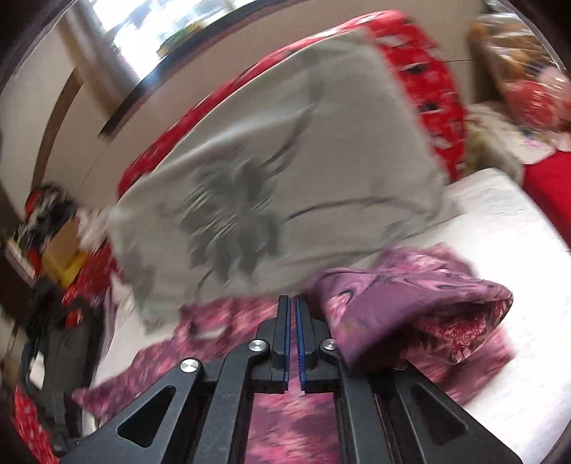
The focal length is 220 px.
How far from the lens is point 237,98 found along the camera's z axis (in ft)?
0.741

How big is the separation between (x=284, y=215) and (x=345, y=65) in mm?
199

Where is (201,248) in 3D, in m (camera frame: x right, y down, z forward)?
(-0.124, 0.010, 0.299)

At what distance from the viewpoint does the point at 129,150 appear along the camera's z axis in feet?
1.714

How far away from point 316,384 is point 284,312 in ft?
0.137

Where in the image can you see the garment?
(410,307)

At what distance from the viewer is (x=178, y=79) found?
1.340 ft

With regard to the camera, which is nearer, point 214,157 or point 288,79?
point 288,79

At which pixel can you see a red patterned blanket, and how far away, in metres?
[428, 81], 0.218 metres

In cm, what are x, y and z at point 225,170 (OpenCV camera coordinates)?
(-7.7, -8.8, 25.3)

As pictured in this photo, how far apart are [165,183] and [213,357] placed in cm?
26.1

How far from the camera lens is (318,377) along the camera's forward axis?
0.061 meters

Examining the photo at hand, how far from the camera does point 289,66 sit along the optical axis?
19.8 cm

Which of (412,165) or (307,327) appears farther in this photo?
(412,165)

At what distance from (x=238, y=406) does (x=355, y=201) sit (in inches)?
8.92

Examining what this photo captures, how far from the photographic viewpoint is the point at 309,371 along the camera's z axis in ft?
0.212

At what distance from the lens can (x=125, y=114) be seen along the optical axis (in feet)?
1.458

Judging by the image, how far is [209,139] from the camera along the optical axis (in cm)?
24.7

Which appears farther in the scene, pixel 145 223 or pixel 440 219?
pixel 145 223
